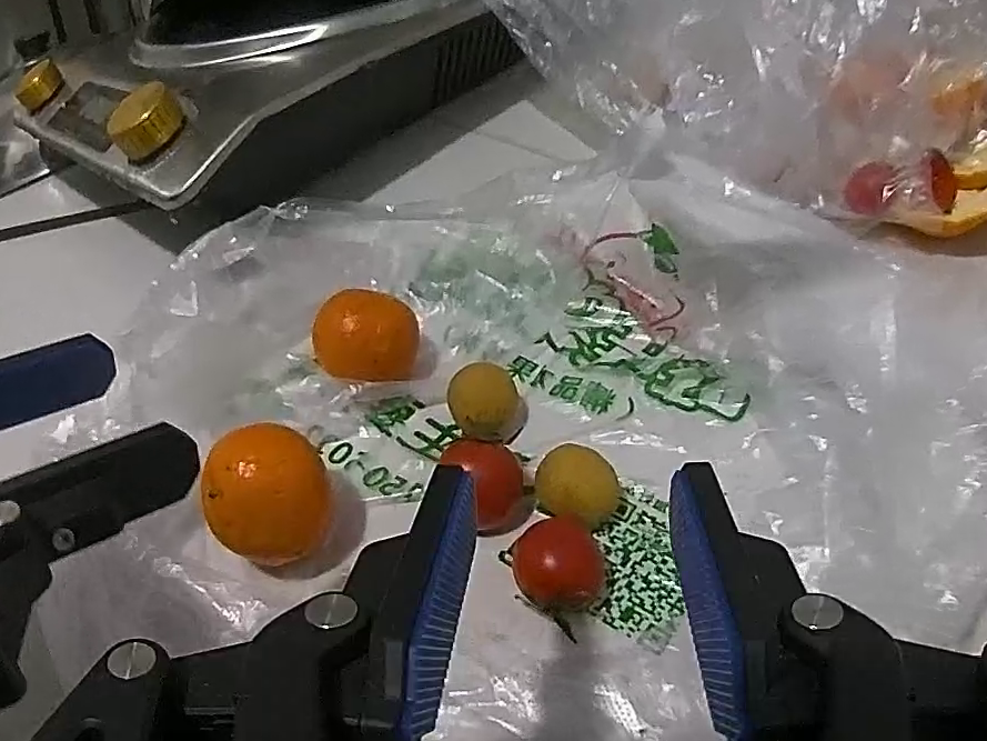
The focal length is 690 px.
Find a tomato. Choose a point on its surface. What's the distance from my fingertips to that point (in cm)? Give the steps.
Where the fingertips would meet: at (575, 490), depth ≈ 12.9 cm
Tomato: at (557, 562), depth ≈ 17.9 cm
Ahead = object depth − fingertip depth = 17.9 − 12.9 = 5.0 cm
Right of the fingertips ≈ -0.5 cm
Down from the fingertips ≈ 3.5 cm
Distance = √(ahead² + right² + down²) = √(5.0² + (-0.5)² + 3.5²) = 6.1 cm
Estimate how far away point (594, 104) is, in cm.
38.5
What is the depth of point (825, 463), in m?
0.210
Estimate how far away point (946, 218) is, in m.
0.308
